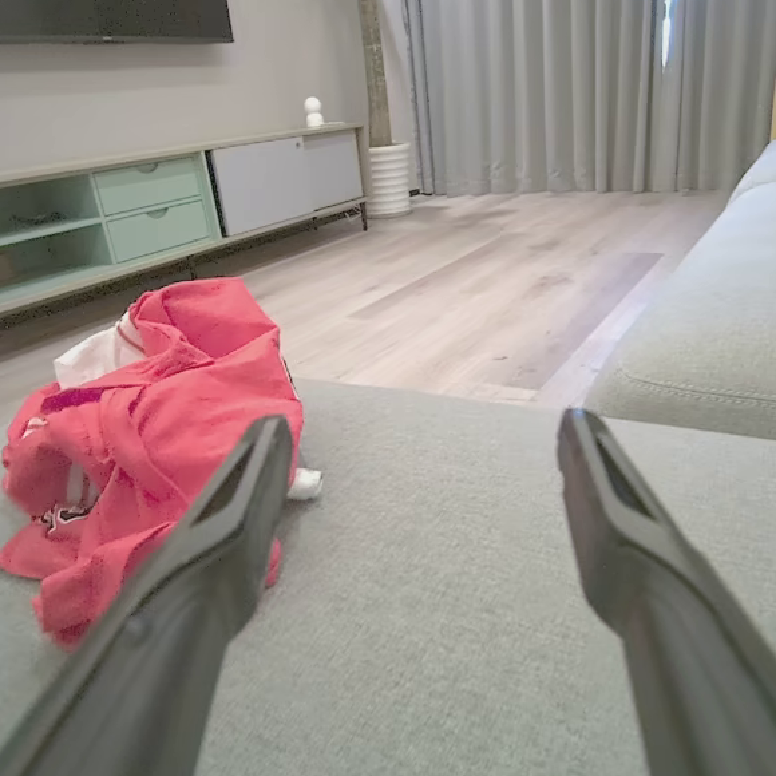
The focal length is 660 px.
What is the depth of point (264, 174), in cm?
255.2
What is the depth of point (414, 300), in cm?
204.7
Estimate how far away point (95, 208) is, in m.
2.031
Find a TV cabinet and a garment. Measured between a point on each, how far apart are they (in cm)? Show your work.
TV cabinet: pixel (92, 220), depth ≈ 203.5 cm
Garment: pixel (147, 435), depth ≈ 33.1 cm
Offset in the image plane ≈ 101.6 cm
Depth offset = 203.5 - 33.1 = 170.4 cm
Distance = sqrt(offset in the image plane^2 + depth offset^2) = sqrt(101.6^2 + 170.4^2) = 198.4 cm
